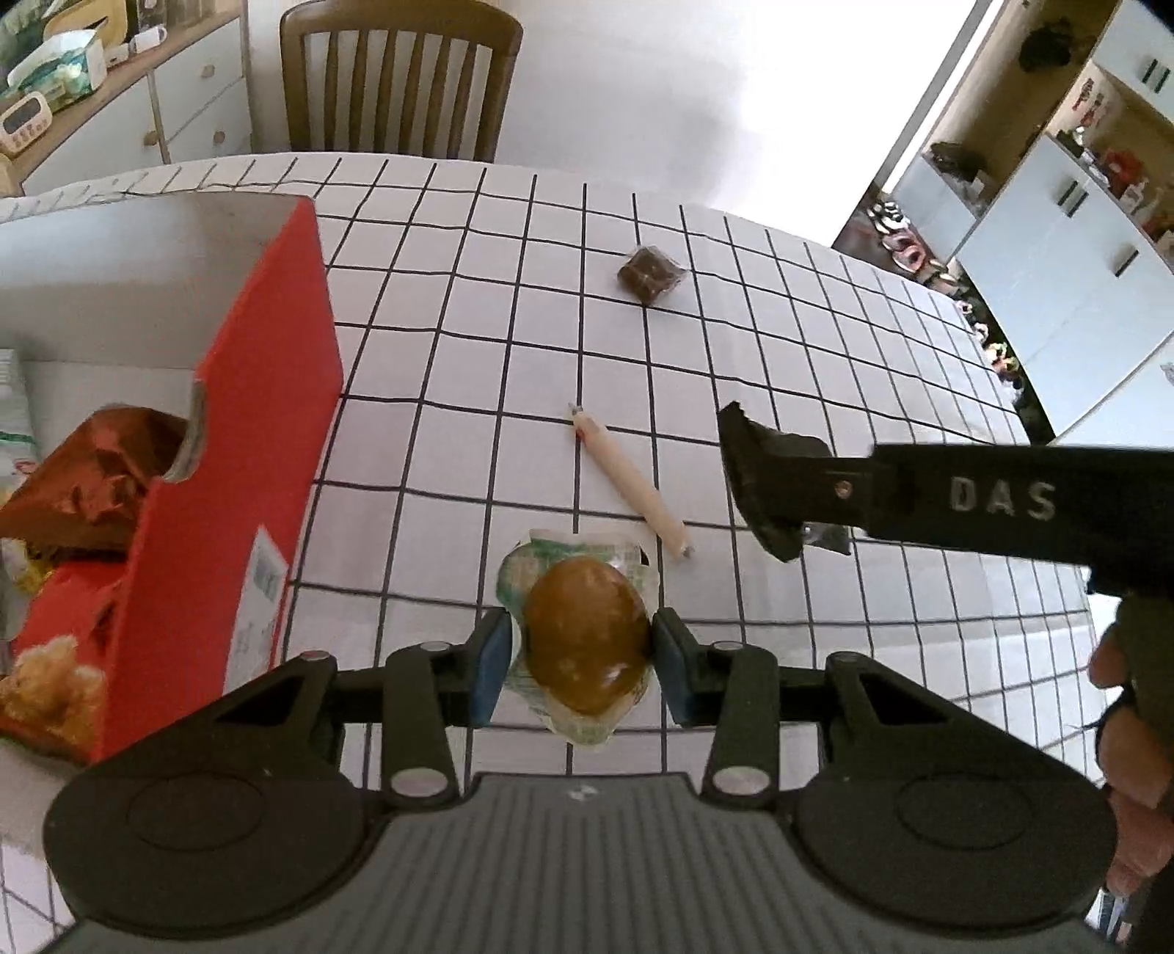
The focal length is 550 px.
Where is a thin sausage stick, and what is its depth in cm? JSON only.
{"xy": [631, 484], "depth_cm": 23.9}
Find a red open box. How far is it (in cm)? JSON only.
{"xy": [243, 454], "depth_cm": 13.8}
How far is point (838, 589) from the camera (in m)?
0.24
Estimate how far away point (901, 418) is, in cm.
31.6
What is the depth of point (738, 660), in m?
0.09
